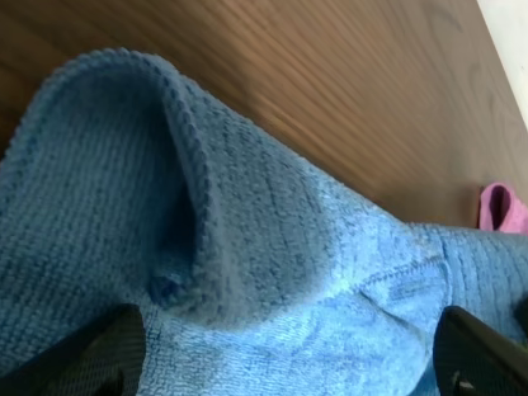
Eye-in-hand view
In image space from the wrist cam, does the gripper go up or down toward the cloth near x=151, y=207?
=> up
How far must the arm move sideways so the gripper is aligned with the cloth near x=151, y=207? Answer in inches.
=> left by 1.3 in
What distance separates the cloth near x=151, y=207 from the camera? Answer in inches.
=> ~4.1 in
